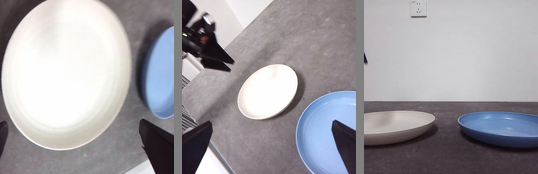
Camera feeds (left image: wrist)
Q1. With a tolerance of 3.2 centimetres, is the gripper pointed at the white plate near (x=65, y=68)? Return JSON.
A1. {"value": true}

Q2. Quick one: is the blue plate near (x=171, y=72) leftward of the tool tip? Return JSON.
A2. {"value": false}

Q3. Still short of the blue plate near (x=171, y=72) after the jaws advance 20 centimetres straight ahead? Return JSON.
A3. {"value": true}

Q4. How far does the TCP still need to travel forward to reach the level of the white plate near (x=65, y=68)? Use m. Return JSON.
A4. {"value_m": 0.138}

